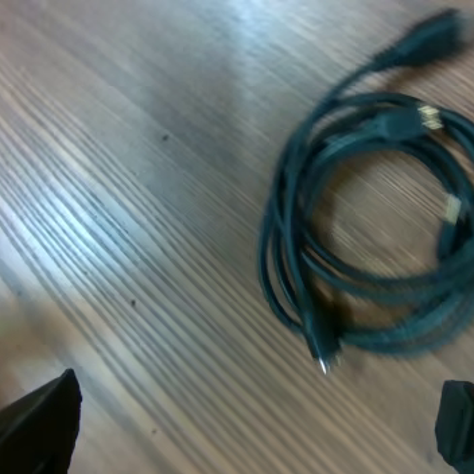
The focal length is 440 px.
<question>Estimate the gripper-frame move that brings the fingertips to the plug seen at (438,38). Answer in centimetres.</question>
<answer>Move the gripper 8.3 centimetres right, 7.3 centimetres up and 16.0 centimetres forward.</answer>
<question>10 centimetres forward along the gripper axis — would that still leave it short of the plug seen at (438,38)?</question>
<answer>Yes.</answer>
